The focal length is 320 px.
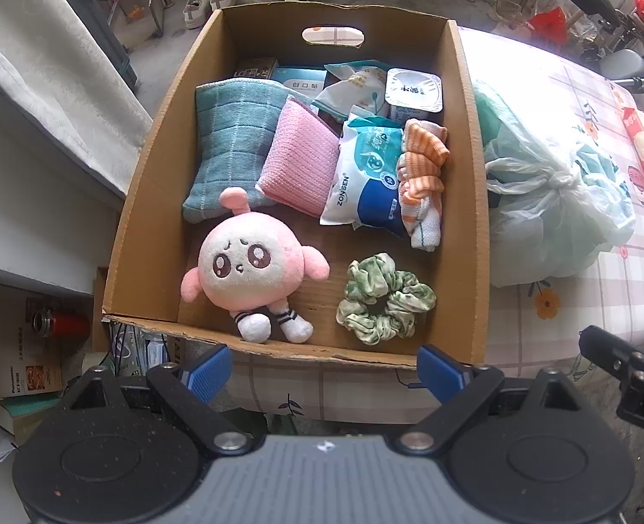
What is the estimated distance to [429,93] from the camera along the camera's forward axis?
29.6cm

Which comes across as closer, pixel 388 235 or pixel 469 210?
pixel 469 210

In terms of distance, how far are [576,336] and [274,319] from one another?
34.7 cm

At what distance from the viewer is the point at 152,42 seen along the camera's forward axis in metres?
0.969

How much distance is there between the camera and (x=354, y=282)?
11.21 inches

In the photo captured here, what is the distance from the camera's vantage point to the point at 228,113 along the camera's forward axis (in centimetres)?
28.4

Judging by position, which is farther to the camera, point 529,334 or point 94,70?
point 94,70

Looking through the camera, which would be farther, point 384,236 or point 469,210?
point 384,236

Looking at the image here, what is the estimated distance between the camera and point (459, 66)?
24.5cm

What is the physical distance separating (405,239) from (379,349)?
4.28 inches

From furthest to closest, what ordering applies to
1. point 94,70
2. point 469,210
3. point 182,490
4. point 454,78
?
point 94,70
point 454,78
point 469,210
point 182,490

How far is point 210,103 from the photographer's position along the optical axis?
0.288 metres

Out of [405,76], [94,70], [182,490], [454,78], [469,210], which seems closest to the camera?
[182,490]

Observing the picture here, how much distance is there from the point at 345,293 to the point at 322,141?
152mm

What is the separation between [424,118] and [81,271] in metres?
0.748

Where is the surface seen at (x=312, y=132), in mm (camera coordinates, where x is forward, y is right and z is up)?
(291, -9, 126)

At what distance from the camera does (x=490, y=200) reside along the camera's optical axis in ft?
0.821

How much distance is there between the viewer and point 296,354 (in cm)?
19.6

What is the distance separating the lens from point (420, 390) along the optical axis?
0.290 meters

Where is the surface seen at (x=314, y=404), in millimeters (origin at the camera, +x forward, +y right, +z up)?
(301, -8, -145)

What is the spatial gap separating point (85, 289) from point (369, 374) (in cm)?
68.6

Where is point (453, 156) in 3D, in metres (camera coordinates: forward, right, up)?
(0.258, 0.118, 0.096)

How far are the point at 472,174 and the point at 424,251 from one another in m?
0.099
